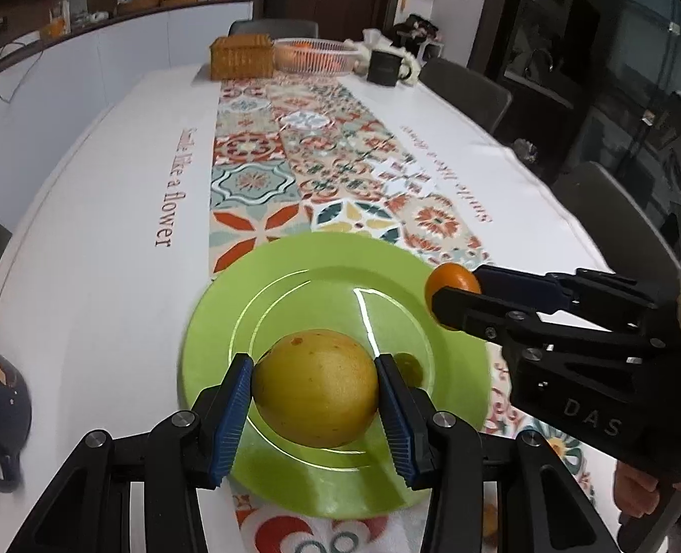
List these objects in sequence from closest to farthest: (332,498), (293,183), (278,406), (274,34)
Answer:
(278,406)
(332,498)
(293,183)
(274,34)

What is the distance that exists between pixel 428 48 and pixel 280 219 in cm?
204.6

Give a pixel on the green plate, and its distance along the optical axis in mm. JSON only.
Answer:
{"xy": [216, 323], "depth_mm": 198}

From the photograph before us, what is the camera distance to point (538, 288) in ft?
0.438

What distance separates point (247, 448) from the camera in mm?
152

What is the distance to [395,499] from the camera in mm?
143

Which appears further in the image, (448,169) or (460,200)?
(448,169)

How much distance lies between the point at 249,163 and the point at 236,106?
8.91 inches

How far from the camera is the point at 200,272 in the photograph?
245 mm

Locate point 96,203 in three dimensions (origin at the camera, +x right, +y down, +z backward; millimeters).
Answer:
(-293, -91, -280)

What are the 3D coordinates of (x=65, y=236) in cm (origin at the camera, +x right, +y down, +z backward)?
(-30.6, -4.9, -24.2)

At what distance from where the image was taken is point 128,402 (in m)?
0.164

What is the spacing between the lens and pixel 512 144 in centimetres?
191.2

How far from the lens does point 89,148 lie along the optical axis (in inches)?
14.31

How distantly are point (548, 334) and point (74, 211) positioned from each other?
0.445 metres

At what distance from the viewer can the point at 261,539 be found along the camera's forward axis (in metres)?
0.129

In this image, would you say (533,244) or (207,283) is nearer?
(207,283)

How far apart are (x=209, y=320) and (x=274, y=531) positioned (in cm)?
14.7
